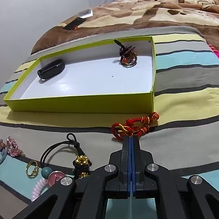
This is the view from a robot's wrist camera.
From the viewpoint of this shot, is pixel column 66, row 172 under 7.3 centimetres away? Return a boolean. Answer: false
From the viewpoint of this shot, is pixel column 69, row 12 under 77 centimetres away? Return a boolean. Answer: false
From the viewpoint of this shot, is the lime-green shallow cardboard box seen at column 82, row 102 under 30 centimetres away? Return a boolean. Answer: true
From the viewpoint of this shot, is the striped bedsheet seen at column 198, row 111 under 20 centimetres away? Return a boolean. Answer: true
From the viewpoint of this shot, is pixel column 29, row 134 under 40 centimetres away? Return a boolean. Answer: true
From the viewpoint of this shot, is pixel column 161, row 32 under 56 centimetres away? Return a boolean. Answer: true
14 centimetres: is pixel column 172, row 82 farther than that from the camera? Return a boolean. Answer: true
